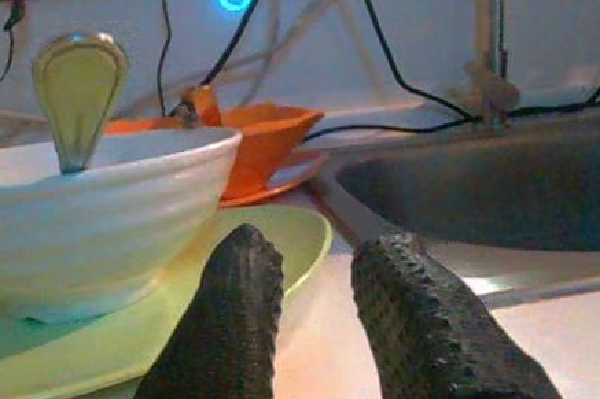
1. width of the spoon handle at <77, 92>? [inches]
1.1 in or so.
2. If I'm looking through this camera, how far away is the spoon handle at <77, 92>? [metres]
I'd say 0.181 m.
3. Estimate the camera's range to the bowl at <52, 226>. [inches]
7.2 in.
